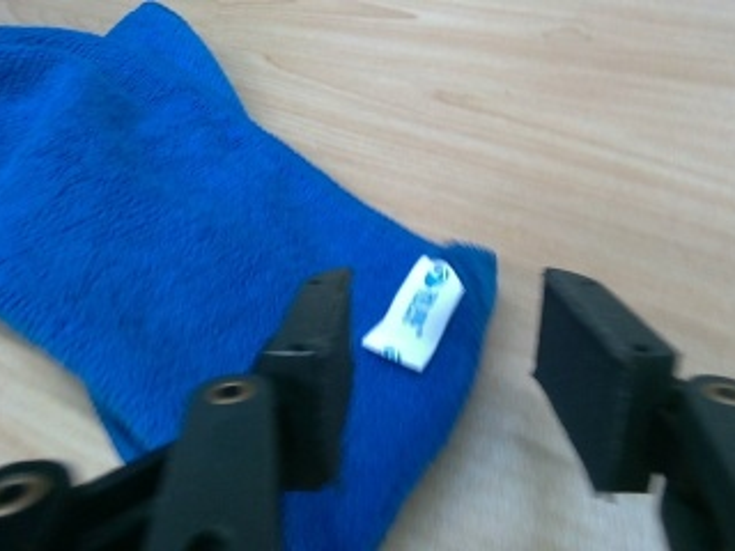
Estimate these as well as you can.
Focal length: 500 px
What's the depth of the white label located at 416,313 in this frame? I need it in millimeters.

about 130 millimeters

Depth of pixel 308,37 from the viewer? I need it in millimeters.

about 248 millimeters

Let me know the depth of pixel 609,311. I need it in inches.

about 3.1 inches

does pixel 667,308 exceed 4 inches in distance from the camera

yes

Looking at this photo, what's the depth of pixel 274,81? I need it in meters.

about 0.231 meters

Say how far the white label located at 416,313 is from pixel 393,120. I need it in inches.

about 4.0 inches

